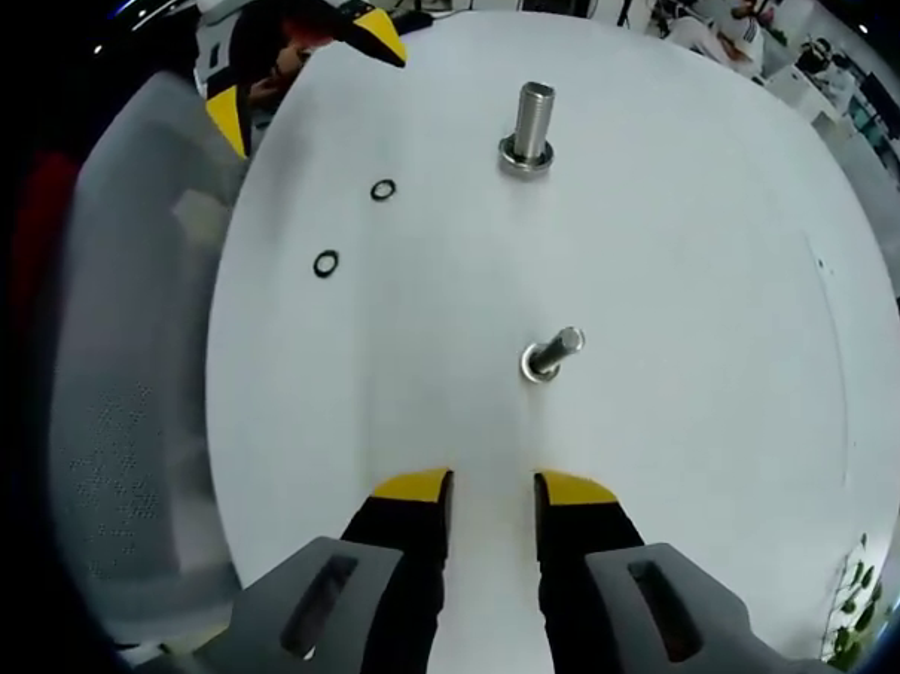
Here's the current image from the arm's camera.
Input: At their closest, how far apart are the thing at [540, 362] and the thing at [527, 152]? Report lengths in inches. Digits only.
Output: 4.1
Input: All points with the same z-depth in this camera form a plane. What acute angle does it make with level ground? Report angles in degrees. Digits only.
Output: 14
